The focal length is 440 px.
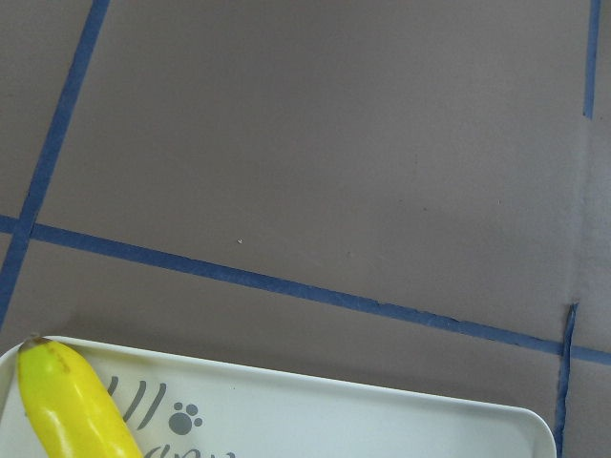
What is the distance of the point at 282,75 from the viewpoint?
0.32 meters

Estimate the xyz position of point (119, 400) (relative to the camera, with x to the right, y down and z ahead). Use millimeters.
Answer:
(-112, 101, 266)

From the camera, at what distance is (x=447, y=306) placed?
33.4 centimetres

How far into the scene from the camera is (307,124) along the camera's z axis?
0.32 m

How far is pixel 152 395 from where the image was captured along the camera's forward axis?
0.889 feet

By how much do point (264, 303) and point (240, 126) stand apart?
124mm

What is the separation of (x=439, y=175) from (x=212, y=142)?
175 mm

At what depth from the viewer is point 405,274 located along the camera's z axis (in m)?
0.33

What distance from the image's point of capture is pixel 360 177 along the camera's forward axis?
0.33 meters

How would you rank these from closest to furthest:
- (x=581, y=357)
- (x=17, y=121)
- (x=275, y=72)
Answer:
(x=17, y=121) < (x=275, y=72) < (x=581, y=357)

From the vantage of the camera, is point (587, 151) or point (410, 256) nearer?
point (410, 256)

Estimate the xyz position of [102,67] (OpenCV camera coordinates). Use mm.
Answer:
(-134, -108, 292)

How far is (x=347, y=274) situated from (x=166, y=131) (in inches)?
6.22

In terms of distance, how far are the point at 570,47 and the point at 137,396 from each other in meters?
0.45

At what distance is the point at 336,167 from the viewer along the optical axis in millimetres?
326

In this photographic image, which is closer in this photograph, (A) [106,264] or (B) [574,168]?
(A) [106,264]

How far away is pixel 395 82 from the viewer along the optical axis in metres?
0.35

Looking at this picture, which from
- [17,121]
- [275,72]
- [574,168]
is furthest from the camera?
[574,168]

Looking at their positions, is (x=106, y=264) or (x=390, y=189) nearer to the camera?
(x=106, y=264)

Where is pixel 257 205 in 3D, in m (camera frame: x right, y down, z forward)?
(-0.034, -0.018, 0.307)

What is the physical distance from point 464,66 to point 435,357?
23.6 cm

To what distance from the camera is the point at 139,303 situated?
27.9 centimetres

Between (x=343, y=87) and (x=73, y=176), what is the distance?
0.20 metres
